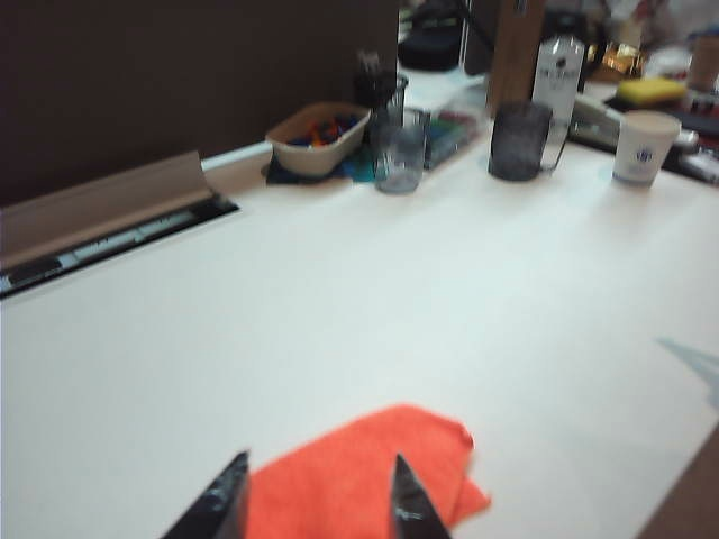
Where in the image do you see the folded bright orange microfibre cloth, and how far from the camera (in inches)? Answer: x=356, y=477, 13.8 inches
Is the spot at x=242, y=399 set back farther from the camera than the spot at x=615, y=85? Yes or no? Answer: No
What depth would a depth sensor at the camera report for the spot at x=267, y=294? Answer: 21.1 inches
